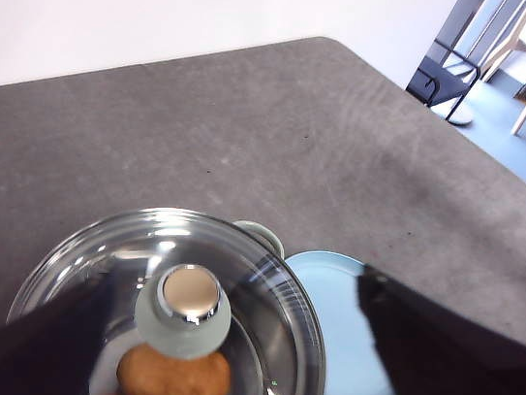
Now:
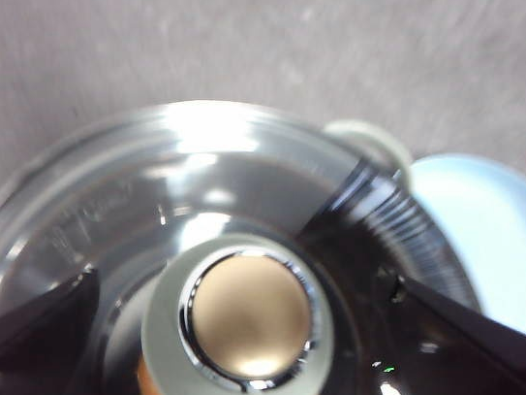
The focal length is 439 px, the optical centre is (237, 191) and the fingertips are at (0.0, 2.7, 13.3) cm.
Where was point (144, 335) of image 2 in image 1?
[136, 308]
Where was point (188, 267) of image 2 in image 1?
[159, 275]
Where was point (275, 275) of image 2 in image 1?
[201, 275]
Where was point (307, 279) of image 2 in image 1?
[216, 280]
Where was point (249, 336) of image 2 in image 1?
[189, 299]
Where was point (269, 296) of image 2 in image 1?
[198, 283]
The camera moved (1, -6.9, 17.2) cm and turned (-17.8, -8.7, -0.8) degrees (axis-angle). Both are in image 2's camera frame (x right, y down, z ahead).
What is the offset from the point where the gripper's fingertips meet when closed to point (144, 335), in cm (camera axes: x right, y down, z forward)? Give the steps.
Same point in image 1: (136, 308)
Lens distortion: small
Corrected for the turn = (136, 308) rotated by (17.8, 8.7, 0.8) degrees = (206, 167)
Disparity in y = 167 - 335 = -168 px
Pixels from centre = 167 - 191 = -24 px
Depth = (focal length * move down - pixels from centre * move ahead) / disparity = (439 * (-6.9) - (-24) * 17.2) / (-168) = (-3029.1 - (-412.8)) / (-168) = -2616.3 / (-168) = 15.6 cm
Right of the camera = (x - centre x) * depth / focal length = (144 - 237) * 15.6 / 439 = -3.3 cm
Down from the camera = (y - centre y) * depth / focal length = (335 - 191) * 15.6 / 439 = 5.1 cm
Offset = (right, down, depth) - fingertips = (-3.3, 5.1, 15.6) - (0.0, 2.7, 13.3) = (-3.3, 2.4, 2.3) cm
Would the fingertips close on that exact spot? no
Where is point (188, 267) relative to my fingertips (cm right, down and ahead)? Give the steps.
Same point in image 1: (159, 275)
Lens distortion: small
Corrected for the turn = (159, 275) rotated by (17.8, 8.7, 0.8) degrees = (227, 136)
Disparity in y = 136 - 267 = -131 px
Pixels from centre = 136 - 191 = -55 px
Depth = (focal length * move down - pixels from centre * move ahead) / disparity = (439 * (-6.9) - (-55) * 17.2) / (-131) = (-3029.1 - (-946)) / (-131) = -2083.1 / (-131) = 15.9 cm
Right of the camera = (x - centre x) * depth / focal length = (188 - 237) * 15.9 / 439 = -1.8 cm
Down from the camera = (y - centre y) * depth / focal length = (267 - 191) * 15.9 / 439 = 2.8 cm
Offset = (right, down, depth) - fingertips = (-1.8, 2.8, 15.9) - (0.0, 2.7, 13.3) = (-1.8, 0.1, 2.6) cm
Would the fingertips close on that exact spot? no
